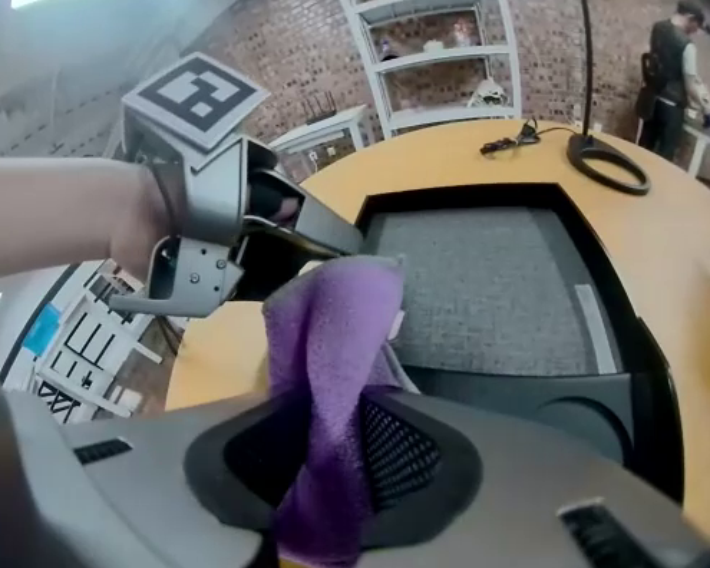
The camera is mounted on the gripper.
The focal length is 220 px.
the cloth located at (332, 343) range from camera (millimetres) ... 97
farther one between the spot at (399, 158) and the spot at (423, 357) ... spot at (399, 158)
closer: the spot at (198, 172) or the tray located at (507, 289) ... spot at (198, 172)
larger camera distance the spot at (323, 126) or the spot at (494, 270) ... spot at (323, 126)
